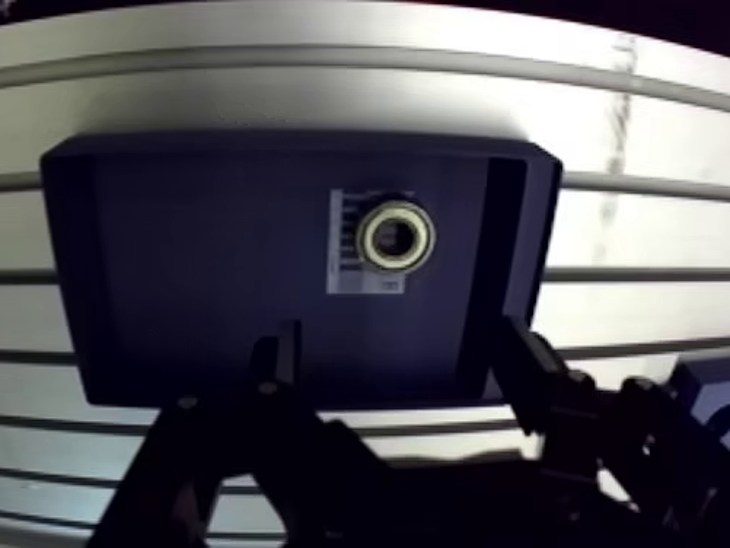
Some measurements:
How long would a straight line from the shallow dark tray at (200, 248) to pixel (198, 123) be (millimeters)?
56 mm
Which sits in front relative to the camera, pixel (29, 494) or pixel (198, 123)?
pixel (198, 123)
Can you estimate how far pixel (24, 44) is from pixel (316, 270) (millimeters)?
168 mm
